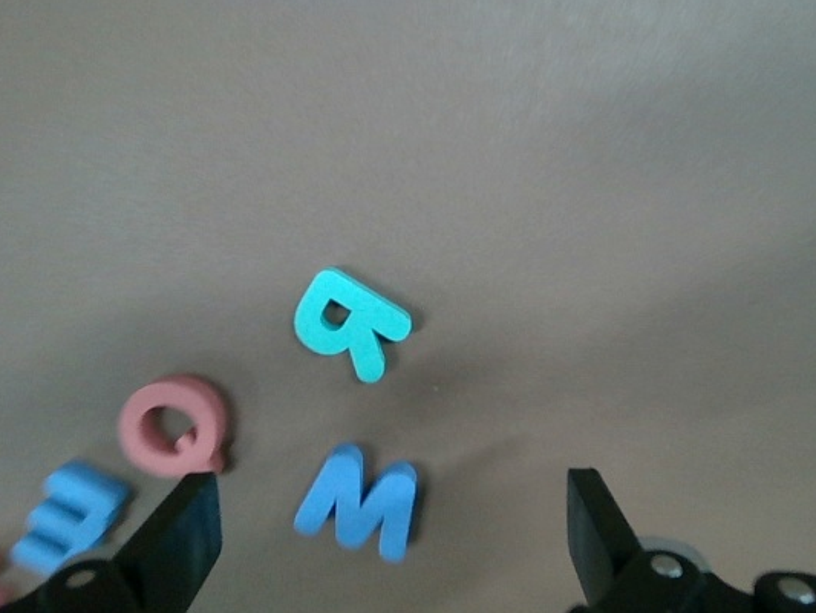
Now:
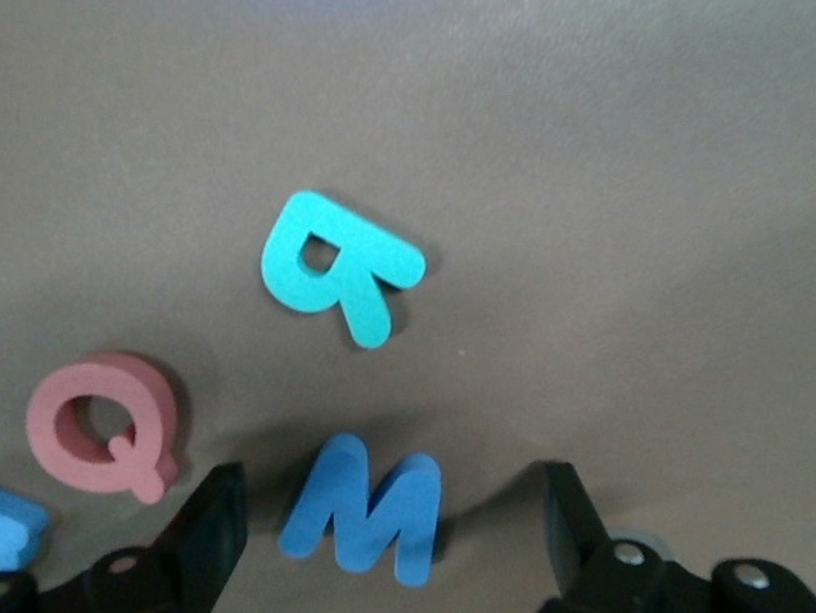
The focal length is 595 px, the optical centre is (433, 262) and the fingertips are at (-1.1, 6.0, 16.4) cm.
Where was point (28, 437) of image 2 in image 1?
[118, 434]
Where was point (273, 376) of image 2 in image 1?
[299, 397]
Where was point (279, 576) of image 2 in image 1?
[293, 549]
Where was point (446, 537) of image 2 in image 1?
[419, 524]
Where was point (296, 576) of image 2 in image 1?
[306, 549]
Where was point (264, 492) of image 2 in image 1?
[285, 483]
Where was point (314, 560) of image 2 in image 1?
[320, 537]
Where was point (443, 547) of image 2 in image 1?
[417, 532]
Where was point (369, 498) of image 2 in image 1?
[363, 492]
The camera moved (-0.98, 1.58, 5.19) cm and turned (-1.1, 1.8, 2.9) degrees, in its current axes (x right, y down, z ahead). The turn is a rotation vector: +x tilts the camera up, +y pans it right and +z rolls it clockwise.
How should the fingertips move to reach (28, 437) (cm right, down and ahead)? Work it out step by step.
Match in image 1: (118, 434)
Lens distortion: small
Corrected for the turn = (118, 434) rotated by (1.1, -1.8, -2.9) degrees = (105, 441)
Shift in x = 105 - 28 = 77 px
Pixels from centre = 105 - 433 = -328 px
Depth = (focal length × move right - pixels from centre × move ahead) / shift = (595 × (-0.98) - (-328) × 5.19) / 77 = (-583.1 - (-1702.32)) / 77 = 1119.22 / 77 = 14.5 cm
Right of the camera = (x - centre x) × depth / focal length = (28 - 433) × 14.5 / 595 = -9.9 cm
Down from the camera = (y - centre y) × depth / focal length = (437 - 262) × 14.5 / 595 = 4.3 cm
Offset = (right, down, depth) - fingertips = (-9.9, 4.3, 14.5) - (-1.1, 6.0, 16.4) = (-8.8, -1.7, -1.9) cm
Between the fingers? no
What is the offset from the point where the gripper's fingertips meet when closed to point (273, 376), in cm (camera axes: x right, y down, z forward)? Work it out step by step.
Match in image 1: (299, 397)
Lens distortion: small
Corrected for the turn = (299, 397) rotated by (1.1, -1.8, -2.9) degrees = (287, 393)
Shift in y = 393 - 376 = 17 px
Pixels from centre = 393 - 262 = 131 px
Depth = (focal length × move down - pixels from centre × move ahead) / shift = (595 × 1.58 - 131 × 5.19) / 17 = (940.1 - 679.89) / 17 = 260.21 / 17 = 15.3 cm
Right of the camera = (x - centre x) × depth / focal length = (273 - 433) × 15.3 / 595 = -4.1 cm
Down from the camera = (y - centre y) × depth / focal length = (376 - 262) × 15.3 / 595 = 2.9 cm
Offset = (right, down, depth) - fingertips = (-4.1, 2.9, 15.3) - (-1.1, 6.0, 16.4) = (-3.0, -3.1, -1.1) cm
Between the fingers? no
